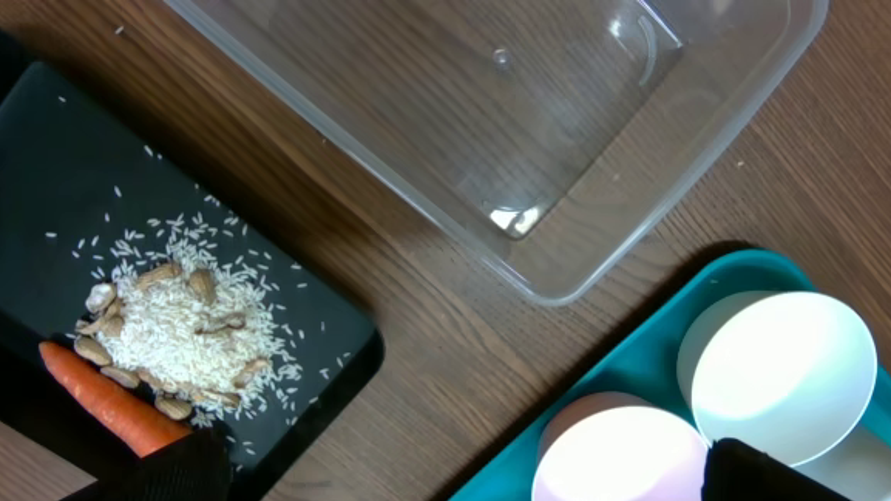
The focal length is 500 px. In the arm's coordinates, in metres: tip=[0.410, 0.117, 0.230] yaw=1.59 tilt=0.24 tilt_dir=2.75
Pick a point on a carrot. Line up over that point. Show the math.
Carrot: pixel (138, 424)
Going straight down, the gripper lands at: (430, 248)
Offset right in the image: about -0.186 m
Offset up in the image: about -0.107 m
Image right, in the arm's axes = (cos(yaw), sin(yaw)) = (cos(1.59), sin(1.59)) = (-0.019, 1.000)
Image up, in the arm's axes = (-sin(yaw), cos(yaw)) = (-1.000, -0.019)
Move = offset right * image right + offset up * image up = -0.186 * (-0.019, 1.000) + (-0.107) * (-1.000, -0.019) = (0.111, -0.184) m
New position = tip + move = (0.410, 0.117) + (0.111, -0.184) = (0.521, -0.067) m
Distance to move = sqrt(0.111^2 + (-0.184)^2) = 0.215 m
Lined up before the move (within 0.02 m)? 0.215 >= 0.02, so no
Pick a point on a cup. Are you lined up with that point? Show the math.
Cup: pixel (777, 365)
Going straight down, the gripper lands at: (430, 248)
Offset right in the image: about 0.238 m
Offset up in the image: about -0.082 m
Image right, in the arm's axes = (cos(yaw), sin(yaw)) = (cos(1.59), sin(1.59)) = (-0.019, 1.000)
Image up, in the arm's axes = (-sin(yaw), cos(yaw)) = (-1.000, -0.019)
Move = offset right * image right + offset up * image up = 0.238 * (-0.019, 1.000) + (-0.082) * (-1.000, -0.019) = (0.077, 0.240) m
New position = tip + move = (0.410, 0.117) + (0.077, 0.240) = (0.487, 0.357) m
Distance to move = sqrt(0.077^2 + 0.240^2) = 0.252 m
Lined up (within 0.02 m)? 0.252 >= 0.02, so no
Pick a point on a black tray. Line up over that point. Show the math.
Black tray: pixel (56, 152)
Going straight down, the gripper lands at: (430, 248)
Offset right in the image: about -0.217 m
Offset up in the image: about 0.058 m
Image right, in the arm's axes = (cos(yaw), sin(yaw)) = (cos(1.59), sin(1.59)) = (-0.019, 1.000)
Image up, in the arm's axes = (-sin(yaw), cos(yaw)) = (-1.000, -0.019)
Move = offset right * image right + offset up * image up = -0.217 * (-0.019, 1.000) + 0.058 * (-1.000, -0.019) = (-0.054, -0.218) m
New position = tip + move = (0.410, 0.117) + (-0.054, -0.218) = (0.356, -0.101) m
Distance to move = sqrt((-0.054)^2 + (-0.218)^2) = 0.225 m
Lined up before the move (within 0.02 m)? 0.225 >= 0.02, so no
